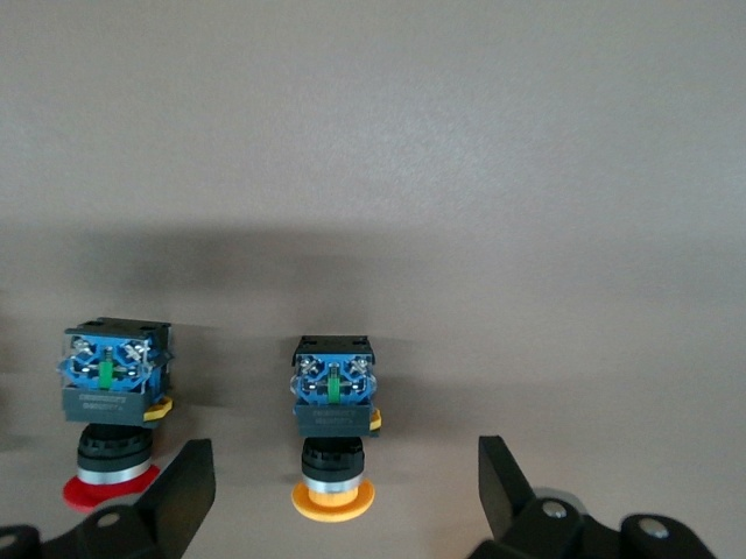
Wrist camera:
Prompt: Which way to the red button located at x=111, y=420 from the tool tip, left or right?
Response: Left.

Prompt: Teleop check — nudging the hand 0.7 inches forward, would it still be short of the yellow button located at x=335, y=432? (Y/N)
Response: Y.

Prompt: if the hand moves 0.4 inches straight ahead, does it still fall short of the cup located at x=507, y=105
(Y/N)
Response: No cup in this image.

